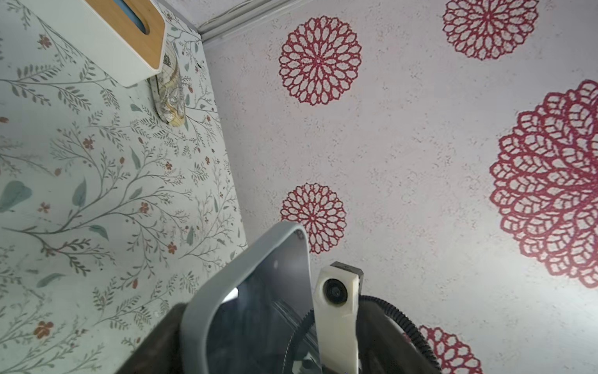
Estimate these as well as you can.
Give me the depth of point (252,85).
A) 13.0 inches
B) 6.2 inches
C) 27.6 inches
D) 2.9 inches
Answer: C
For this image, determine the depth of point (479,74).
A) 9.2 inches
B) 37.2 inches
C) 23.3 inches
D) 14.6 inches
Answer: C
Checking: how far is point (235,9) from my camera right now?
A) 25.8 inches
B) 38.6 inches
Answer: A
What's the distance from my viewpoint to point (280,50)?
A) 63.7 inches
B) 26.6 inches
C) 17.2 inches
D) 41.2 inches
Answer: B
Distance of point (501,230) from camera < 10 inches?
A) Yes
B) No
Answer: B
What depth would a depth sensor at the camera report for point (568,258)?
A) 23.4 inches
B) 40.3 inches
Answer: A
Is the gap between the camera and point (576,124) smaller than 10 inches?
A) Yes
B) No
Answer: B
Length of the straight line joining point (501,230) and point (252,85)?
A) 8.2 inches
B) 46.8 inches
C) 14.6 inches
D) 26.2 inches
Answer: D
